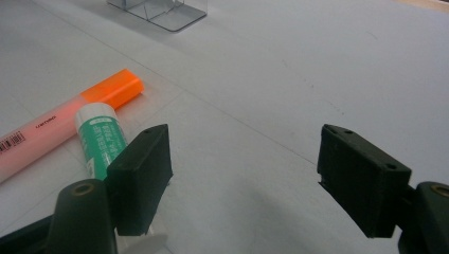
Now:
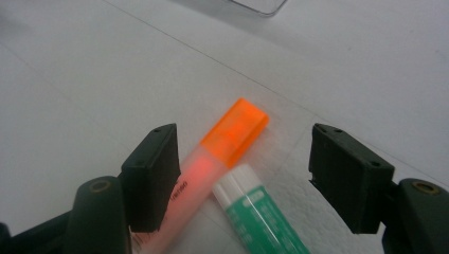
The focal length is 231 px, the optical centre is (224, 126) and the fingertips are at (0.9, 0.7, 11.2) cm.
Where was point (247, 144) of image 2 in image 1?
[120, 100]
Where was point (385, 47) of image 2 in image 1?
[250, 56]
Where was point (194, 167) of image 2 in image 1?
[66, 107]
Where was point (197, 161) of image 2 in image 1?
[72, 104]
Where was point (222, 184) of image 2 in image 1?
[80, 112]
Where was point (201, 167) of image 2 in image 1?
[73, 107]
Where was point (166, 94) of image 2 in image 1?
[72, 69]
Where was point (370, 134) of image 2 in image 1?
[222, 104]
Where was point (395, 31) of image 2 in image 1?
[259, 48]
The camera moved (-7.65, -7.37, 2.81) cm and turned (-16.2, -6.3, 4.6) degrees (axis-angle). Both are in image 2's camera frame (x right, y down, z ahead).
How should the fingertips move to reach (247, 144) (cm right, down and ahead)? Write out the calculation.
Match in image 1: (120, 100)
Lens distortion: small
Corrected for the turn = (120, 100) rotated by (16.2, 6.3, -4.6) degrees = (139, 41)
Disparity in x = 139 - 247 = -108 px
Pixels from centre = 139 - 224 = -85 px
Depth = (focal length * move right - pixels from centre * move ahead) / disparity = (231 * (-7.65) - (-85) * 2.81) / (-108) = (-1767.15 - (-238.85)) / (-108) = -1528.3 / (-108) = 14.2 cm
Right of the camera = (x - centre x) * depth / focal length = (247 - 224) * 14.2 / 231 = 1.4 cm
Down from the camera = (y - centre y) * depth / focal length = (144 - 126) * 14.2 / 231 = 1.1 cm
Offset = (right, down, depth) - fingertips = (1.4, 1.1, 14.2) - (0.9, 0.7, 11.2) = (0.5, 0.4, 3.0) cm
Between the fingers? no
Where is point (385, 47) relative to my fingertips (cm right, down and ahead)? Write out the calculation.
Match in image 1: (250, 56)
Lens distortion: small
Corrected for the turn = (250, 56) rotated by (16.2, 6.3, -4.6) degrees = (272, -30)
Disparity in x = 272 - 385 = -113 px
Pixels from centre = 272 - 224 = 48 px
Depth = (focal length * move right - pixels from centre * move ahead) / disparity = (231 * (-7.65) - 48 * 2.81) / (-113) = (-1767.15 - 134.88) / (-113) = -1902.03 / (-113) = 16.8 cm
Right of the camera ~ 11.9 cm
Down from the camera ~ -5.9 cm
Offset = (right, down, depth) - fingertips = (11.9, -5.9, 16.8) - (0.9, 0.7, 11.2) = (11.0, -6.6, 5.6) cm
Between the fingers? no
